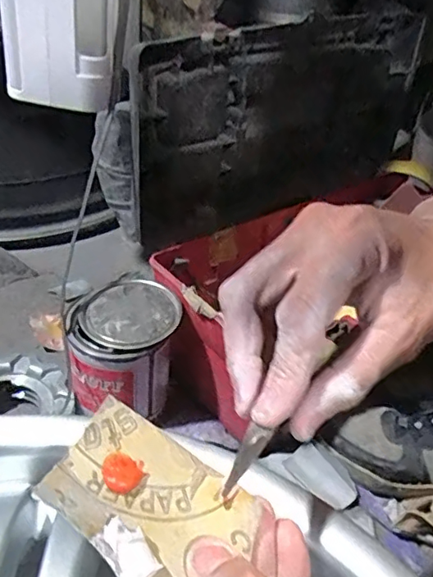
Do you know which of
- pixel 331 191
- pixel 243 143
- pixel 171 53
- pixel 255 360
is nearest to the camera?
pixel 255 360

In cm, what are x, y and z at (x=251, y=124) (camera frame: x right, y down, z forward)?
(3.8, -17.9, 60.4)

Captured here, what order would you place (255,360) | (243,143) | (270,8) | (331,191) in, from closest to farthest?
(255,360) < (243,143) < (331,191) < (270,8)

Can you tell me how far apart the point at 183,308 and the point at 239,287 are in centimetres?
30.1

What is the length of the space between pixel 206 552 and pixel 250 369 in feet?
0.264

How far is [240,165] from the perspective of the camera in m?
0.631

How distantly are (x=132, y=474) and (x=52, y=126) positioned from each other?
65.1 centimetres

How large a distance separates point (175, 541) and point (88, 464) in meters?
0.045

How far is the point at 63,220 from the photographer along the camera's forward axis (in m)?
0.839

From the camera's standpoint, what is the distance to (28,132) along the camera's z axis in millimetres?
752

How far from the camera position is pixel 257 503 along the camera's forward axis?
19.9 centimetres

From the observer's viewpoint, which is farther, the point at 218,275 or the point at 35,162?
the point at 35,162

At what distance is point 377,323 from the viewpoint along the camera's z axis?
0.791 feet

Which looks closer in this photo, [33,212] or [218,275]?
[218,275]

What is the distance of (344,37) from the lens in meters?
0.638

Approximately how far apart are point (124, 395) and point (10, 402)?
15.0 cm

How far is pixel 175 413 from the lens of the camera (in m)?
0.613

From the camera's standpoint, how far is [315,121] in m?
0.687

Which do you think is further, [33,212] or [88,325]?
[33,212]

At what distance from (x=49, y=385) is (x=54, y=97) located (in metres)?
0.279

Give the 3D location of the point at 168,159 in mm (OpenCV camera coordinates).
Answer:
(-48, -128, 548)

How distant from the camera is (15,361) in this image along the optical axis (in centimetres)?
57.7

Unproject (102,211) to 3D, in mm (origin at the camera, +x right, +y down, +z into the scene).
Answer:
(-182, -124, 876)
